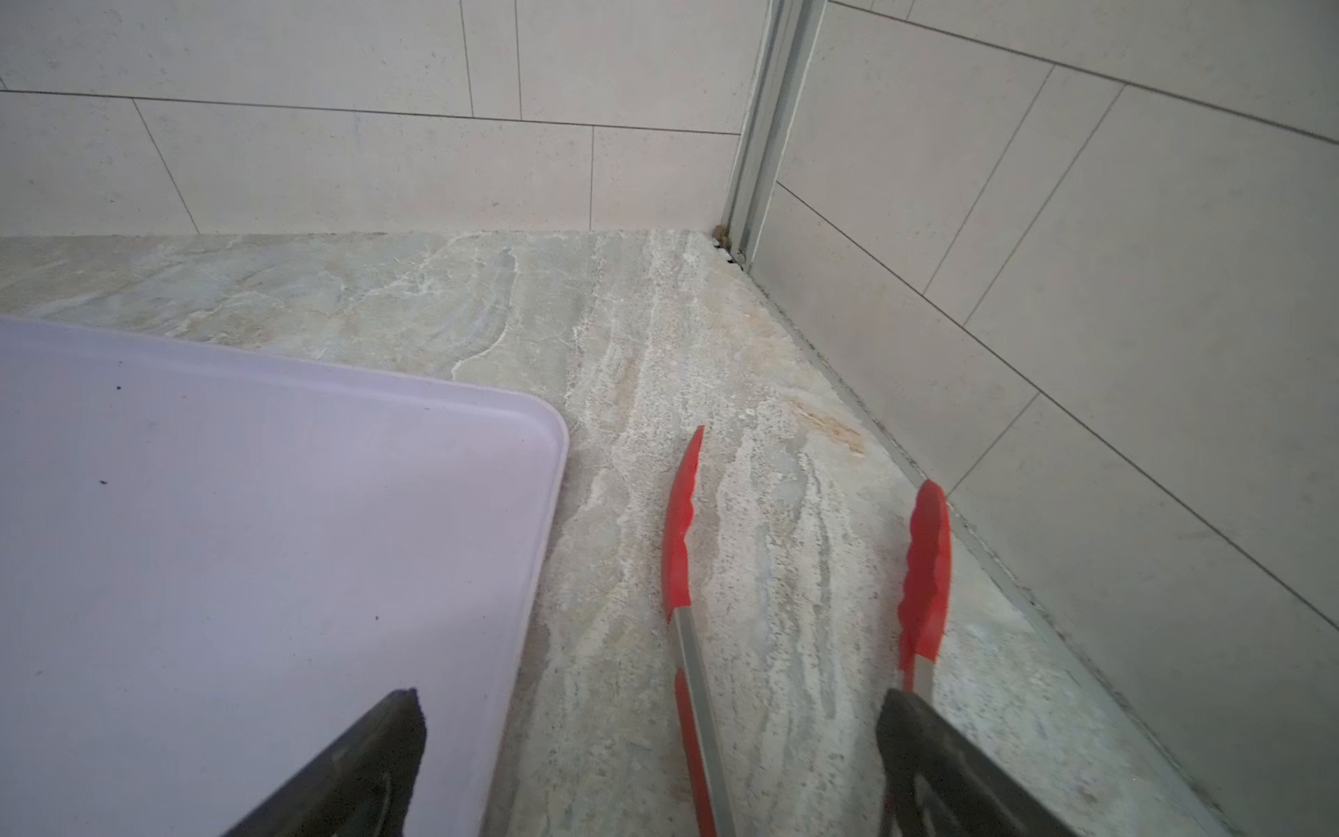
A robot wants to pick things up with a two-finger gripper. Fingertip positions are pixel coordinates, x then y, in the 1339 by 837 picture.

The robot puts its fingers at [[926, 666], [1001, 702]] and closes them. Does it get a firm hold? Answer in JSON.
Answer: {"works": false, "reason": "finger_hits_object"}

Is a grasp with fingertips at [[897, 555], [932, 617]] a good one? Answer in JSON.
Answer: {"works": false, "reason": "finger_hits_object"}

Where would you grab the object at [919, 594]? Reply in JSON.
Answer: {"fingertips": [[861, 563], [967, 612]]}

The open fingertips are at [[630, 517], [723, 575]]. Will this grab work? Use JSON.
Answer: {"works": true}

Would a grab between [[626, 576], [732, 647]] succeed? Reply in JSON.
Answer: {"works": true}

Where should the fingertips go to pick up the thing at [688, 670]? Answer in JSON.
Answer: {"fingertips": [[635, 561], [708, 568]]}

